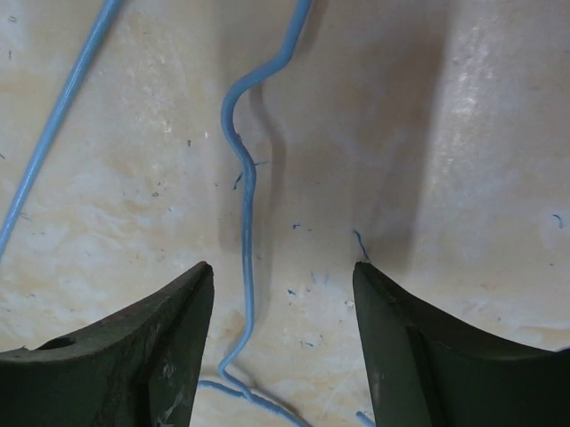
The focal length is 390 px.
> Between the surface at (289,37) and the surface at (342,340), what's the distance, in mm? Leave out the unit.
131
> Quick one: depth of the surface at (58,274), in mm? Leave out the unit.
191
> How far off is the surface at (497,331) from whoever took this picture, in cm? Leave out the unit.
15.8
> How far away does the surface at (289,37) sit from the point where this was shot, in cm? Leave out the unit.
11.2
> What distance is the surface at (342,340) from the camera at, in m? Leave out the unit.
0.179
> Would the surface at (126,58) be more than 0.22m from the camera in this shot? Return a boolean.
False
